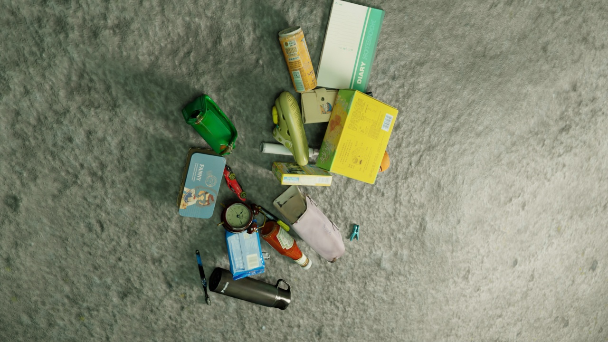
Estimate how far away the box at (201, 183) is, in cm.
106.7
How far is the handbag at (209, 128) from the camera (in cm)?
99.2
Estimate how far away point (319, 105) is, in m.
1.090
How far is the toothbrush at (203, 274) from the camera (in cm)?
120.7
